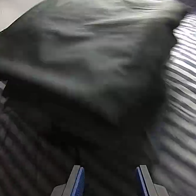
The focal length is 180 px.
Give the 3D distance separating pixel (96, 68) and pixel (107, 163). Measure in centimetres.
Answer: roughly 13.4 cm
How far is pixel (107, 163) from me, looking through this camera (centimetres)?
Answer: roughly 23.9 cm
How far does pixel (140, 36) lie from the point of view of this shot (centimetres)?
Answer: roughly 19.8 cm
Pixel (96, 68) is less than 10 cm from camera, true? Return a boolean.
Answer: false
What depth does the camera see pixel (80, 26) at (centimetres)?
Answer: roughly 23.3 cm
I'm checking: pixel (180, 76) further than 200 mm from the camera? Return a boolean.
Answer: true
